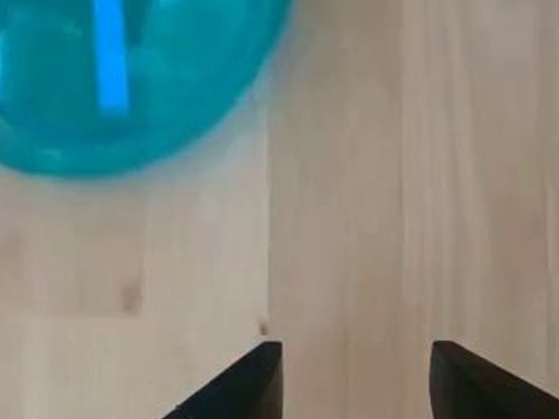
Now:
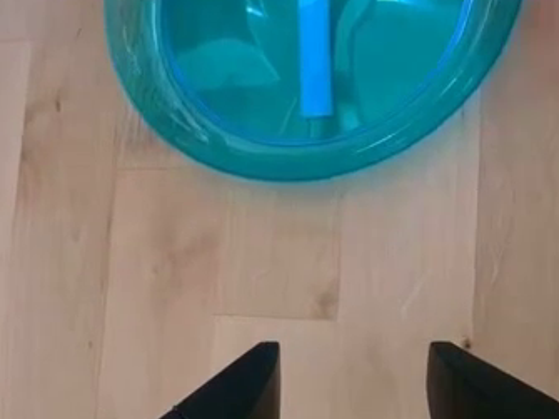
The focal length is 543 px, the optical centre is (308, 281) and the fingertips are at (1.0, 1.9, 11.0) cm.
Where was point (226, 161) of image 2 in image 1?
[26, 160]
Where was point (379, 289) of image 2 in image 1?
[181, 282]
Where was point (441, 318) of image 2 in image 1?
[239, 308]
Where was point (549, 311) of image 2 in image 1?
[337, 297]
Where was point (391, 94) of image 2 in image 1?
[182, 87]
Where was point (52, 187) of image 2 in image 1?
out of view
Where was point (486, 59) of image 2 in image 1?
[265, 45]
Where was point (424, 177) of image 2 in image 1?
[217, 169]
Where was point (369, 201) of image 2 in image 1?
[167, 194]
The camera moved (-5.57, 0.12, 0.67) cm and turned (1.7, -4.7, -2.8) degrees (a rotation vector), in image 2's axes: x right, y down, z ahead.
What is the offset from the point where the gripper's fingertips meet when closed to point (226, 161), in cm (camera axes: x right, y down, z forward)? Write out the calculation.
Same point in image 1: (26, 160)
Lens distortion: small
With the camera's turn undone = (26, 160) rotated by (-1.7, 4.7, 2.8) degrees = (87, 169)
Parallax in x = 87 - 226 = -139 px
Pixels from centre = 87 - 308 = -221 px
Depth = (focal length * move right - pixels from centre * move ahead) / parallax = (543 * (-5.57) - (-221) * 0.67) / (-139) = (-3024.51 - (-148.07)) / (-139) = -2876.44 / (-139) = 20.7 cm
Right of the camera = (x - centre x) * depth / focal length = (226 - 308) * 20.7 / 543 = -3.1 cm
Down from the camera = (y - centre y) * depth / focal length = (161 - 281) * 20.7 / 543 = -4.6 cm
Offset = (right, down, depth) - fingertips = (-3.1, -4.6, 20.7) - (1.0, 1.9, 11.0) = (-4.1, -6.5, 9.7) cm
Between the fingers? no
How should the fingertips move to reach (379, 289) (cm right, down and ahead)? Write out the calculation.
Same point in image 1: (181, 282)
Lens distortion: small
With the camera's turn undone = (181, 282) rotated by (-1.7, 4.7, 2.8) degrees = (227, 293)
Parallax in x = 227 - 379 = -152 px
Pixels from centre = 227 - 308 = -81 px
Depth = (focal length * move right - pixels from centre * move ahead) / parallax = (543 * (-5.57) - (-81) * 0.67) / (-152) = (-3024.51 - (-54.27)) / (-152) = -2970.24 / (-152) = 19.5 cm
Right of the camera = (x - centre x) * depth / focal length = (379 - 308) * 19.5 / 543 = 2.5 cm
Down from the camera = (y - centre y) * depth / focal length = (289 - 281) * 19.5 / 543 = 0.3 cm
Offset = (right, down, depth) - fingertips = (2.5, 0.3, 19.5) - (1.0, 1.9, 11.0) = (1.5, -1.6, 8.5) cm
Between the fingers? no
